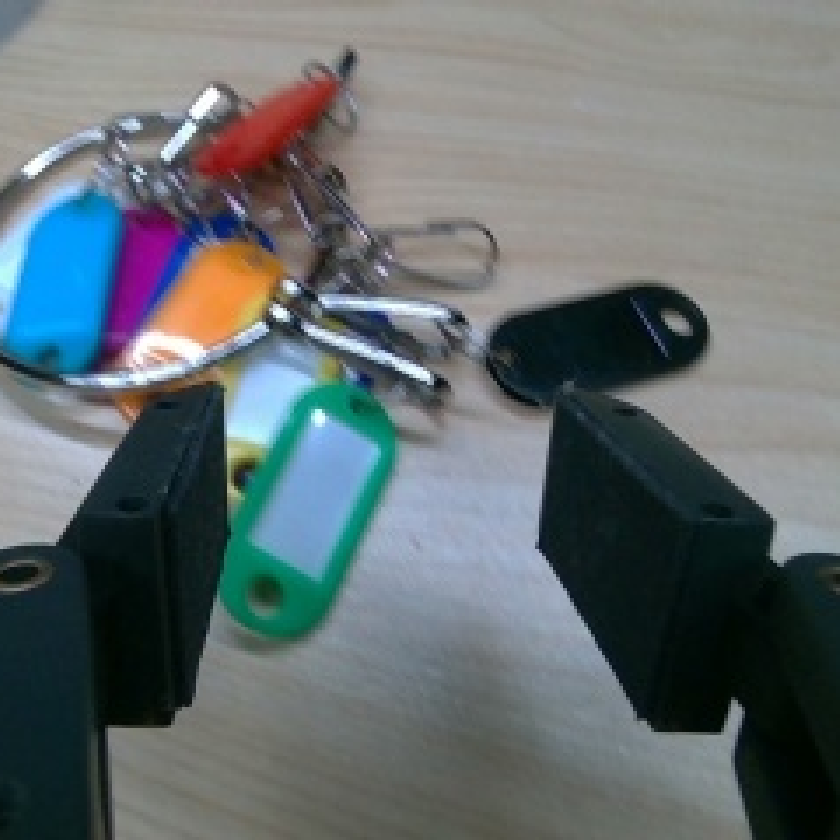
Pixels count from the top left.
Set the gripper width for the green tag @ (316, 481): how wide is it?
22 mm.
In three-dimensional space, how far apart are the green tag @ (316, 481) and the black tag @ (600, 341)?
65 mm.
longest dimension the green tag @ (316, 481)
47 mm.
